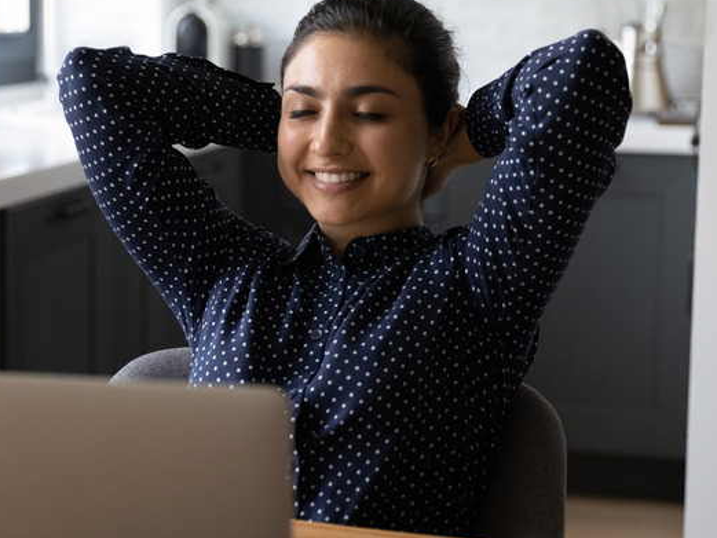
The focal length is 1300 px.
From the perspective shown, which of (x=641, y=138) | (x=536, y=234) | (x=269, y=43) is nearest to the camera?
(x=536, y=234)

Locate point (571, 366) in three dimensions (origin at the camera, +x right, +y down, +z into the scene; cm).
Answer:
(53, 24, 327)

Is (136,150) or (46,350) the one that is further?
(46,350)

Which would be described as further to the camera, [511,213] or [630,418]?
[630,418]

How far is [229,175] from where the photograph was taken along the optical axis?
3.43 metres

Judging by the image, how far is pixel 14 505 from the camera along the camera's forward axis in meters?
0.66

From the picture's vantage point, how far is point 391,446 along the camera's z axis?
125cm

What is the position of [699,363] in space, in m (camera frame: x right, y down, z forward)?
(0.53, 0.15, 2.05)

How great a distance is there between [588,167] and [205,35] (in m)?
2.57

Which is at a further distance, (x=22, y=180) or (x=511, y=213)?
(x=22, y=180)

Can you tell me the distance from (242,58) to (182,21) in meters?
0.25

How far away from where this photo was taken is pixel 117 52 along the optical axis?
151 cm

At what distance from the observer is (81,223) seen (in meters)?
2.72

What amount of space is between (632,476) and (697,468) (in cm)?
126

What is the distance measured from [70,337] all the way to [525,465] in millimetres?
1663

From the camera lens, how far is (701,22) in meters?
3.66

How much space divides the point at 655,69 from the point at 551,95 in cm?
242

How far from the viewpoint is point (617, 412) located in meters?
3.25

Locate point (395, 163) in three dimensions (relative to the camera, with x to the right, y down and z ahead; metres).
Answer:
(0.04, -0.11, 1.35)

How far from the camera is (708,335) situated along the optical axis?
2.04 m

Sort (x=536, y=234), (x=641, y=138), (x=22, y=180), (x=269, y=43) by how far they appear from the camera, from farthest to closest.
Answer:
(x=269, y=43) → (x=641, y=138) → (x=22, y=180) → (x=536, y=234)

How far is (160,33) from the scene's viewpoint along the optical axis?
3799 mm

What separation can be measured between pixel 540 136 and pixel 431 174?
25 centimetres
